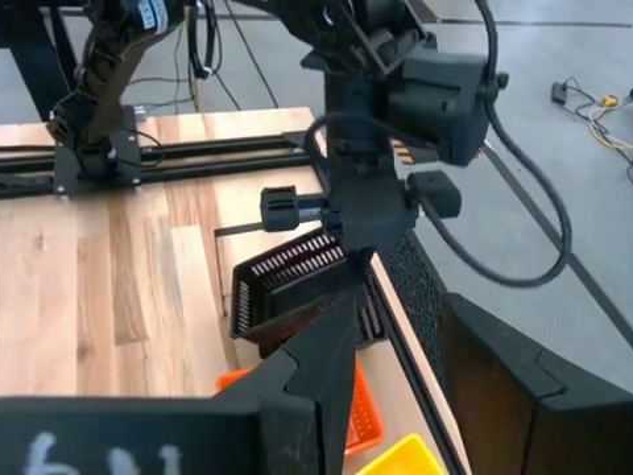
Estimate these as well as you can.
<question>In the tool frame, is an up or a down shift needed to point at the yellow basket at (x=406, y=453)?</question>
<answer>down</answer>
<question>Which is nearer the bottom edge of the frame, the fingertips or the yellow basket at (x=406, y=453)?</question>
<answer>the yellow basket at (x=406, y=453)</answer>
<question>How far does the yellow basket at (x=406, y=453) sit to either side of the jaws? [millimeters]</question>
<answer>39mm right</answer>
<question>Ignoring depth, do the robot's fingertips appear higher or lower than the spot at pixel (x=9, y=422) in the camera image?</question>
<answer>higher</answer>
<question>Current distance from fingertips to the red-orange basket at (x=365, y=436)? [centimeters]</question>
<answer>40.9cm</answer>
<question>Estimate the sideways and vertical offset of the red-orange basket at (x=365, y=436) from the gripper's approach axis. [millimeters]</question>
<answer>3mm left and 311mm down</answer>
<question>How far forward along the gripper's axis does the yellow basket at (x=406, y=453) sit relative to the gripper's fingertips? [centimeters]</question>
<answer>23.9cm</answer>
